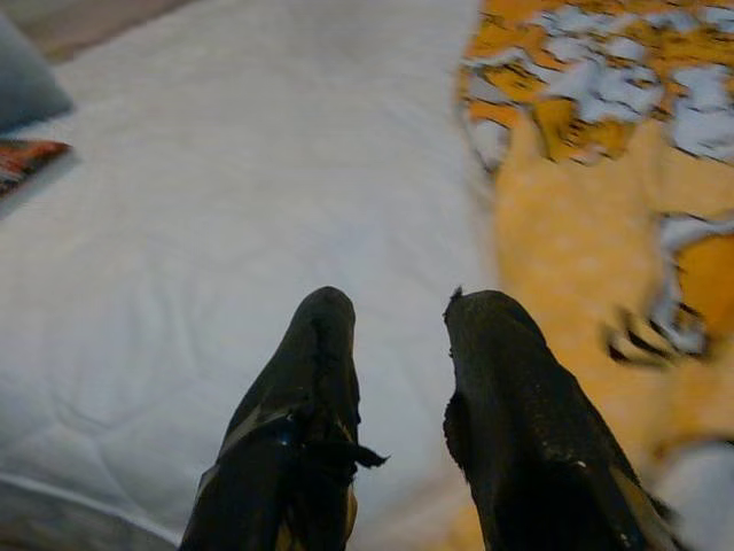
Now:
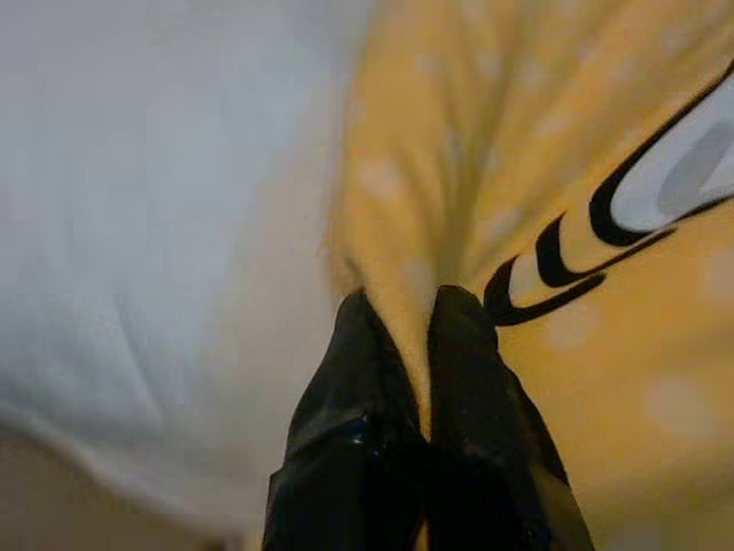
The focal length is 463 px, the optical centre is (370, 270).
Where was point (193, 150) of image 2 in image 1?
[267, 275]
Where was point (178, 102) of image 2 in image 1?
[245, 238]
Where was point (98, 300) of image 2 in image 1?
[208, 388]
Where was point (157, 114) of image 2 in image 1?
[230, 247]
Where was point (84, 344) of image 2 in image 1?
[196, 423]
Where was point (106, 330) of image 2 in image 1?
[217, 410]
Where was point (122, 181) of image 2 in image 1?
[213, 298]
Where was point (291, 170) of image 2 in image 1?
[348, 291]
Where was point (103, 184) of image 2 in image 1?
[198, 299]
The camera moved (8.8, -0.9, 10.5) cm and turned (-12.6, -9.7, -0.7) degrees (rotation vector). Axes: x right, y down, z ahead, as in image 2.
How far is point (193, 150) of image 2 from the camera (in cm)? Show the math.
Same point in image 1: (267, 275)
Lens distortion: small
Without the rotation = (267, 275) rotated by (12.6, 9.7, 0.7) degrees = (347, 172)
Parallax in x = 347 − 193 = 154 px
Pixels from centre = 347 − 370 = -23 px
Depth = (focal length × move right − pixels from centre × move ahead) / parallax = (463 × 8.8 − (-23) × 10.5) / 154 = (4074.4 − (-241.5)) / 154 = 4315.9 / 154 = 28.0 cm
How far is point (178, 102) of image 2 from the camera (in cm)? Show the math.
Same point in image 1: (245, 238)
Lens distortion: small
Without the rotation = (245, 238) rotated by (12.6, 9.7, 0.7) degrees = (324, 134)
Parallax in x = 324 − 178 = 146 px
Pixels from centre = 324 − 370 = -46 px
Depth = (focal length × move right − pixels from centre × move ahead) / parallax = (463 × 8.8 − (-46) × 10.5) / 146 = (4074.4 − (-483)) / 146 = 4557.4 / 146 = 31.2 cm
